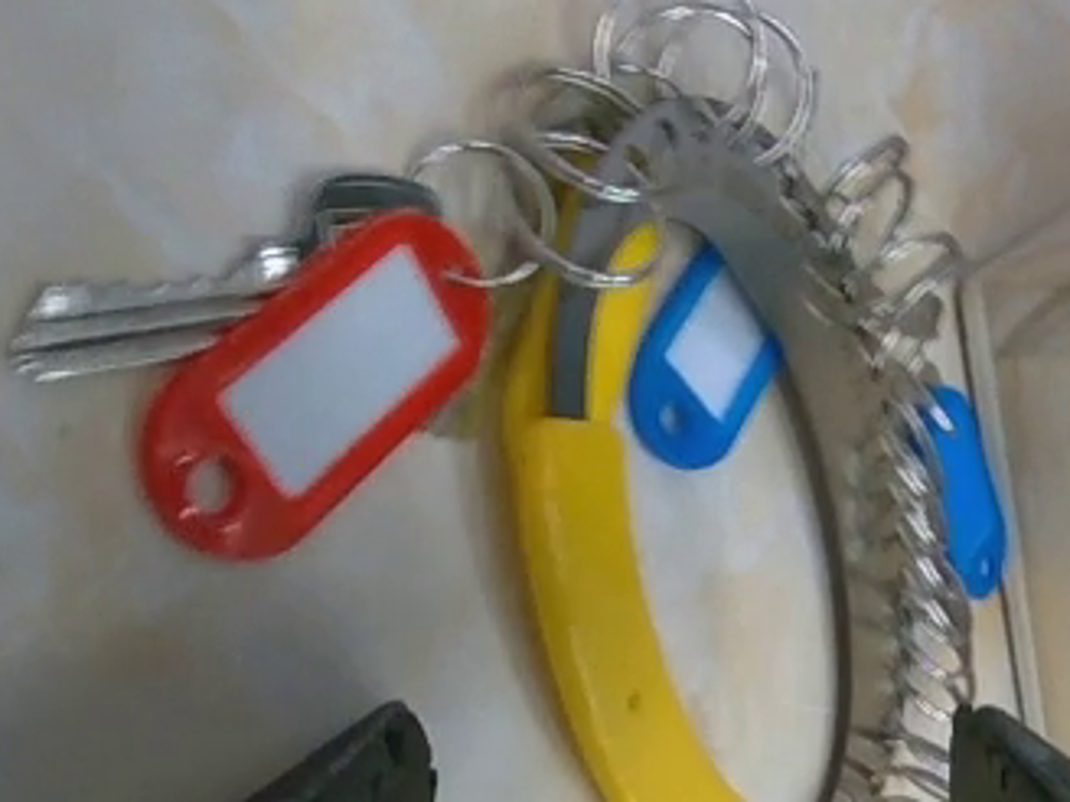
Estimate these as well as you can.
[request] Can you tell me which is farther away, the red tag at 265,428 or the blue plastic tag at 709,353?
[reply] The blue plastic tag is farther.
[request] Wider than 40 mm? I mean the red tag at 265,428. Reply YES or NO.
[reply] NO
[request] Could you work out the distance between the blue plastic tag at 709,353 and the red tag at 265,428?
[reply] The distance is about 75 mm.
